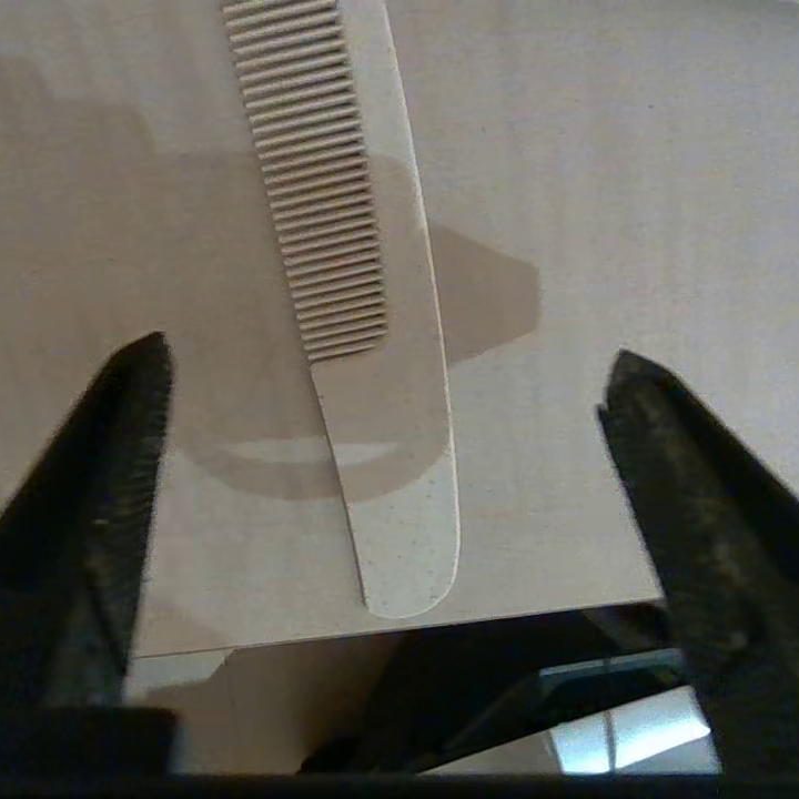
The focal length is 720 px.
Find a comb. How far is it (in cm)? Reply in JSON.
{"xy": [313, 46], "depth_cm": 12.1}
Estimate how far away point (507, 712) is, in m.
0.57
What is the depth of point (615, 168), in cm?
13.3
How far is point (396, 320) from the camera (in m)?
0.14
